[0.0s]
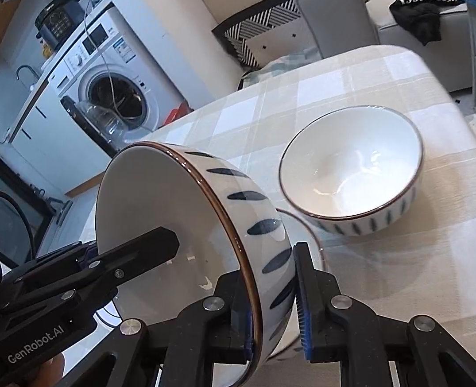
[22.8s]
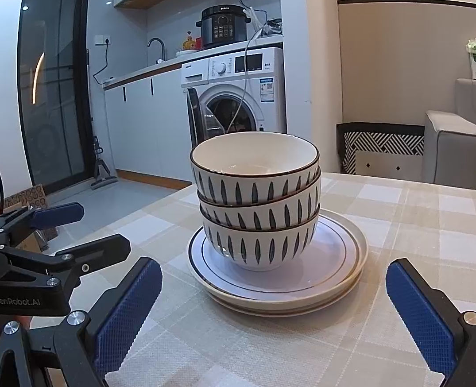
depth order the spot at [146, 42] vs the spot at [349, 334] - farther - the spot at [146, 42]
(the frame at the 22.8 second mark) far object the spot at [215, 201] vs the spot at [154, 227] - the spot at [154, 227]
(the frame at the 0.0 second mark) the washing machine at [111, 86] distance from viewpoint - 113.6cm
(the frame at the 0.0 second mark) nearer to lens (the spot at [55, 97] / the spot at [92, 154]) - the spot at [55, 97]
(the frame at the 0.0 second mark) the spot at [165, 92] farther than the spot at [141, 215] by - 99.3cm
